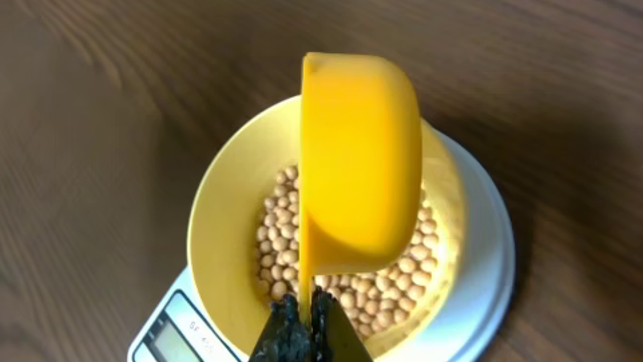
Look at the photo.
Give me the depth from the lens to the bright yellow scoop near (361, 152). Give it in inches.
3.9 inches.
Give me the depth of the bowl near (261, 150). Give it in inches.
8.4 inches.
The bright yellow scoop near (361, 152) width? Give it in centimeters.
2.8 centimeters.
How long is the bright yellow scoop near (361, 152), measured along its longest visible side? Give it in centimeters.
5.6 centimeters.
